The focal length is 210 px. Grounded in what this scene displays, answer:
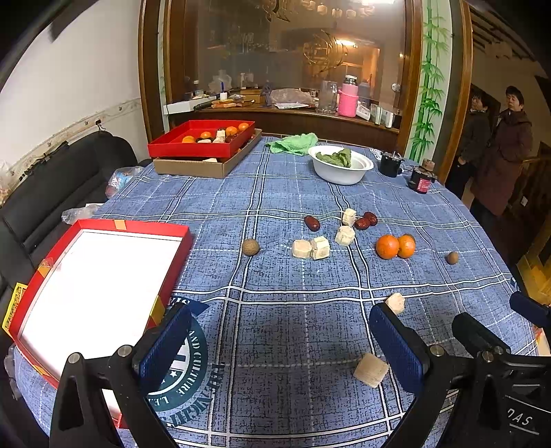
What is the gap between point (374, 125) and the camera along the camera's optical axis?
709mm

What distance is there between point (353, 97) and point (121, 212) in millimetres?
883

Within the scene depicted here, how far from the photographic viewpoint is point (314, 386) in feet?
0.52

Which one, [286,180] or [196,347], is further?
[286,180]

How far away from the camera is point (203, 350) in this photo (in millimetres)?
179

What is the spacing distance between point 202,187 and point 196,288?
0.25m

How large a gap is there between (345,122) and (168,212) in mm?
761

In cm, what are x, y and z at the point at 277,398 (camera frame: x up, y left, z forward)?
(-13.5, 0.0, 15.1)

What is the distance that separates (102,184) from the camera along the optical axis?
0.85 meters

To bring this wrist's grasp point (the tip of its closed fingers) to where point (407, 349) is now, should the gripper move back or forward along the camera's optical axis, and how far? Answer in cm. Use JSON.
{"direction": "back", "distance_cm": 6.6}

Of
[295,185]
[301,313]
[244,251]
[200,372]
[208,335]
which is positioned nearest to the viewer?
[200,372]

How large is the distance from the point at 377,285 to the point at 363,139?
29.74 inches

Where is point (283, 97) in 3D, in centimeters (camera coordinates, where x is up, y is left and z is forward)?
(74.0, -3.2, 88.4)

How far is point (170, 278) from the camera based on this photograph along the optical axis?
225mm

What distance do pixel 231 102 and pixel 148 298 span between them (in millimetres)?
987

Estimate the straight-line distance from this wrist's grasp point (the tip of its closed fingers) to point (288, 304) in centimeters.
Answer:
10.2

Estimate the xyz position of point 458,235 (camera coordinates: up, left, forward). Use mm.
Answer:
(19, -384, 325)

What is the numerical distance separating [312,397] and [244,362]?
7.2cm

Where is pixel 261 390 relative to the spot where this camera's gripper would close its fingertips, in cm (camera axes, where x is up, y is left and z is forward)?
(-9.5, 1.4, 2.6)

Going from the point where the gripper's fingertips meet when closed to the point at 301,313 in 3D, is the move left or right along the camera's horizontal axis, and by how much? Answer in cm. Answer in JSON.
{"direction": "right", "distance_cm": 2.6}

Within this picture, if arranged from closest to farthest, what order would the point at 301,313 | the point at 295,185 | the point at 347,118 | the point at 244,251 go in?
1. the point at 301,313
2. the point at 244,251
3. the point at 295,185
4. the point at 347,118

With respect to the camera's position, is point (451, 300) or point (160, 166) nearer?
point (451, 300)

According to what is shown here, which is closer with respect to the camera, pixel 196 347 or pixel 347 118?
pixel 196 347

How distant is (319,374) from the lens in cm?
16.8

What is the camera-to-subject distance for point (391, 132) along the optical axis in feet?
2.34

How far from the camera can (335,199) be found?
386mm

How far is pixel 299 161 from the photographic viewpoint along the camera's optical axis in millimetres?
526
